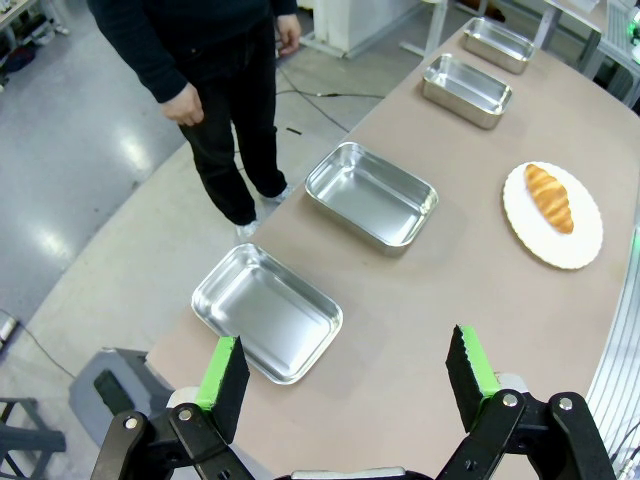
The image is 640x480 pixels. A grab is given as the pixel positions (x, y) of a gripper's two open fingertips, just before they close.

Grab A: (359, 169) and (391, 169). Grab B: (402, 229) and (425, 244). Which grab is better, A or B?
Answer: B

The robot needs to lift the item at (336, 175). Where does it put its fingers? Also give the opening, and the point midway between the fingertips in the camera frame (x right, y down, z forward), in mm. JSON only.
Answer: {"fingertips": [[414, 211], [436, 224]], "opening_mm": 40, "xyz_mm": [164, -43, 549]}

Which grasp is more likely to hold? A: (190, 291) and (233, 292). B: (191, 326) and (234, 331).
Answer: A

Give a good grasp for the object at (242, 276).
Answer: [[266, 286], [292, 257]]

